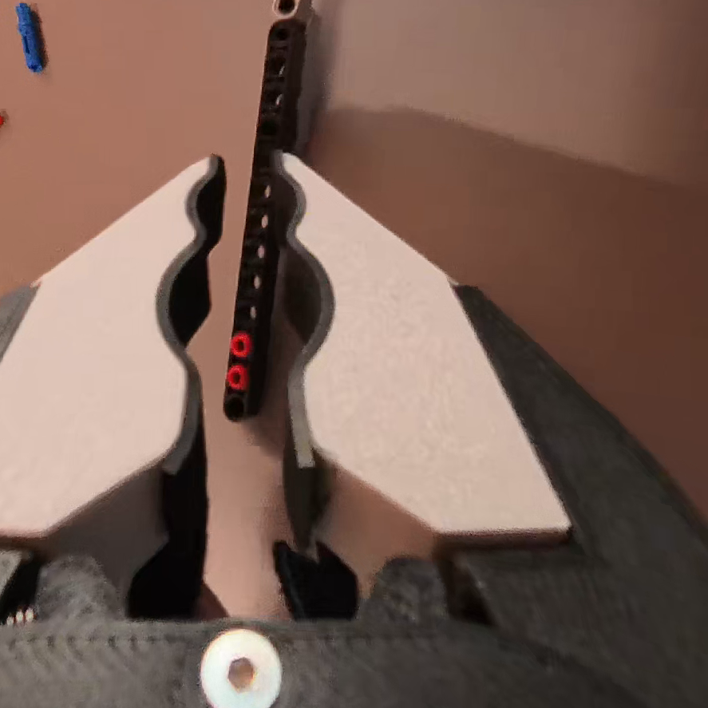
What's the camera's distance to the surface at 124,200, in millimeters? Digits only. 179
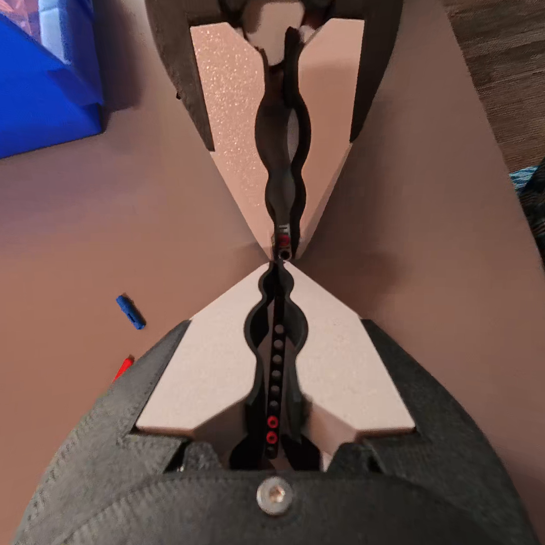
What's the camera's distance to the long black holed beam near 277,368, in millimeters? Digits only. 150
